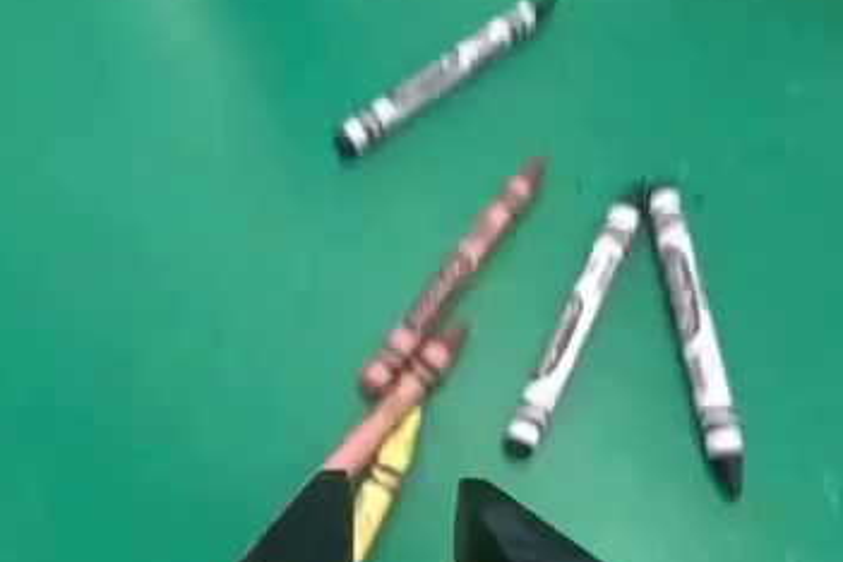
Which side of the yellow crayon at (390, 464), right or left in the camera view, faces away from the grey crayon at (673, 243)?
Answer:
left
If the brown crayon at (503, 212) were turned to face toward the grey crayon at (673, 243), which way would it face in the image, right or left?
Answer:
right
